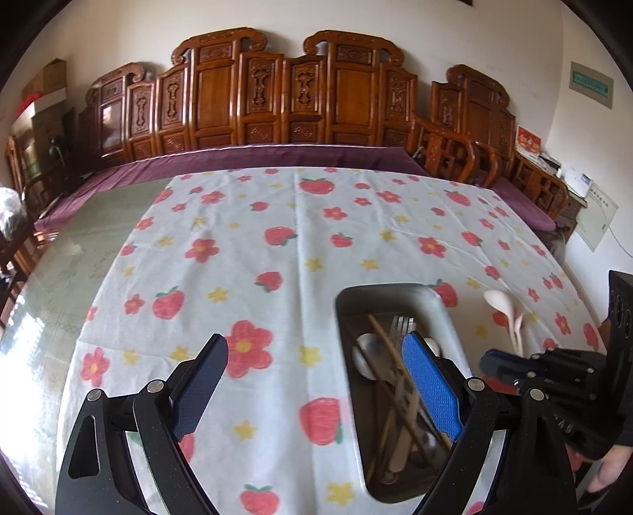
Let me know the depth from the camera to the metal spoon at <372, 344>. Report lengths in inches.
8.9
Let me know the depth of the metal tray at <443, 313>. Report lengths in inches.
9.2
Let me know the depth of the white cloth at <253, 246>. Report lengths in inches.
14.5
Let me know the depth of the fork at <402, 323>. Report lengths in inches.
9.8
